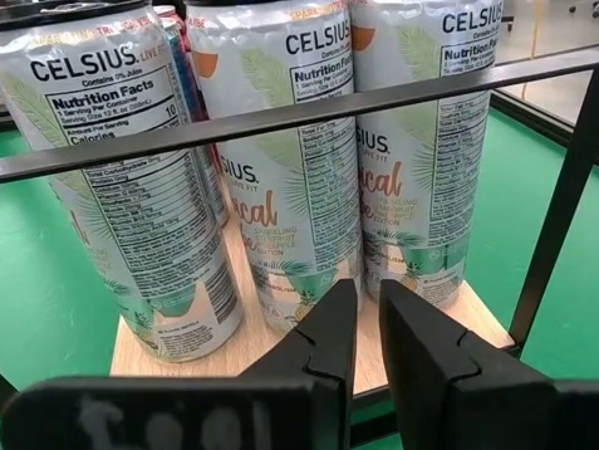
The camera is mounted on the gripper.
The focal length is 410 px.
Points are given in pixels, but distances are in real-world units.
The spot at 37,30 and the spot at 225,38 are 0.05 meters apart.
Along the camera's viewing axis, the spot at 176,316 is 0.18 meters out.
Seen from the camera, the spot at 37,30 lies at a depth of 0.12 meters.
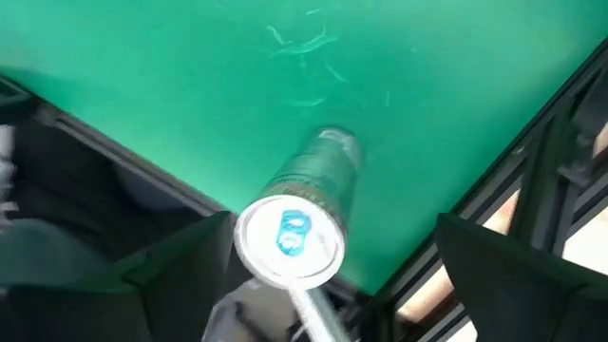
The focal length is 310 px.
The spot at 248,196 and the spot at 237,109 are 0.09 meters apart.
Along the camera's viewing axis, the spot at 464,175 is 0.25 meters out.
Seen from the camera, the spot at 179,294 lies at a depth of 0.07 meters.
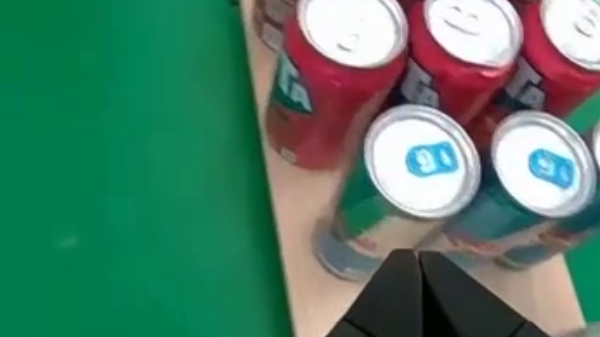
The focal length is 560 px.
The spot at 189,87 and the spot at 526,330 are 0.40 meters apart.
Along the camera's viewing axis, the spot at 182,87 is 0.44 meters out.
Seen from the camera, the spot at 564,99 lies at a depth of 0.31 meters.
